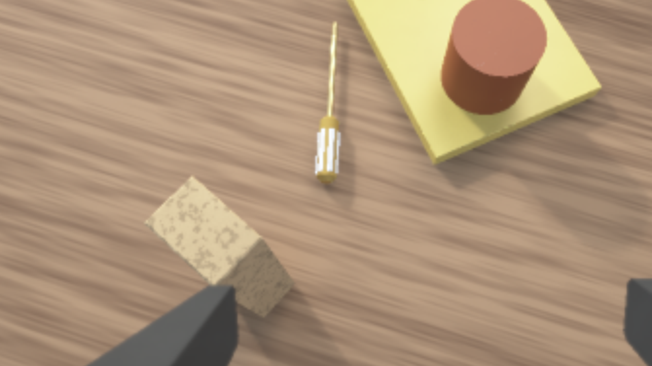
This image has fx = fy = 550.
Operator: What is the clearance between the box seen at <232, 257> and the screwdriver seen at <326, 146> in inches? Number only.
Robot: 2.1
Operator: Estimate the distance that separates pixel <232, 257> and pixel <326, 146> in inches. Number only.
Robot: 5.1
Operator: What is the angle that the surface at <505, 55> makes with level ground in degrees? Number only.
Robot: 0
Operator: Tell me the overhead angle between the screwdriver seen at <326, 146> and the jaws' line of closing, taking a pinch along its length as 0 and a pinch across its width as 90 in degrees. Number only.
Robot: 88
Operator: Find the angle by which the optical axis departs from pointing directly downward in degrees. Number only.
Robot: 20
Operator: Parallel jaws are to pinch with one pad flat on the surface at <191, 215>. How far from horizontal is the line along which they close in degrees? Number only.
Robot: 90
